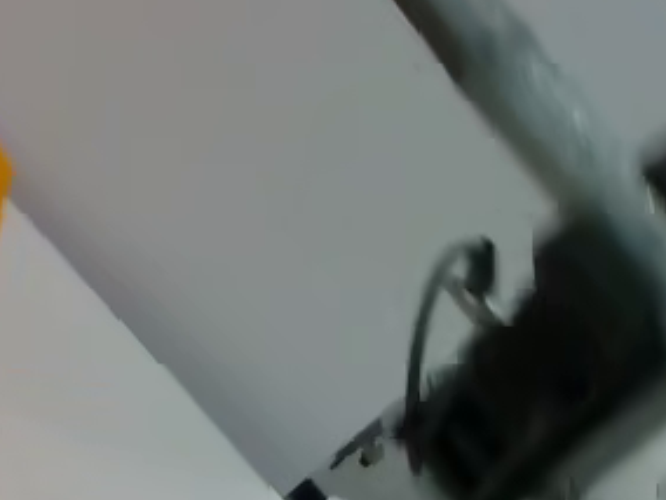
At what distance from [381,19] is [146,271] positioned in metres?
0.198

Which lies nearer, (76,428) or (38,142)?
(76,428)

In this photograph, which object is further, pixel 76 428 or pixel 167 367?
pixel 167 367

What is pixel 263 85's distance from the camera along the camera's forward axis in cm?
81.1

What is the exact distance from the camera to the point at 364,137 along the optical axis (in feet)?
2.658

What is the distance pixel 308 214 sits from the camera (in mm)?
821

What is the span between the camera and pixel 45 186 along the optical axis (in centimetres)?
83.4

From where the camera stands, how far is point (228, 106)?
0.815 m

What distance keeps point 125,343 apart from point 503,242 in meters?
0.219

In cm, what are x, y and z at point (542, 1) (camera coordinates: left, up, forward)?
(-11.5, 13.6, 78.7)

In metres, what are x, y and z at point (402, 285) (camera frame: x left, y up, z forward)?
(-0.040, -0.020, 0.823)

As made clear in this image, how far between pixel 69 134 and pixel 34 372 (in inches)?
7.54

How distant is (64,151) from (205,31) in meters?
0.107

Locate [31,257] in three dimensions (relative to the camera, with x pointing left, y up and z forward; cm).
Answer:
(16.1, -0.4, 78.0)

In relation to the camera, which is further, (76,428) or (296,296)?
(296,296)

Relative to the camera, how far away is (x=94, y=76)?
820mm

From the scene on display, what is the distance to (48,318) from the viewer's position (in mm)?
737

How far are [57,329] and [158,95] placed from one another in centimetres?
15.8

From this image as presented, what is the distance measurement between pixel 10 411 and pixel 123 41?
0.856 ft

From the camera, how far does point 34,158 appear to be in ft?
2.729

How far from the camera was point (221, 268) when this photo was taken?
0.832 meters
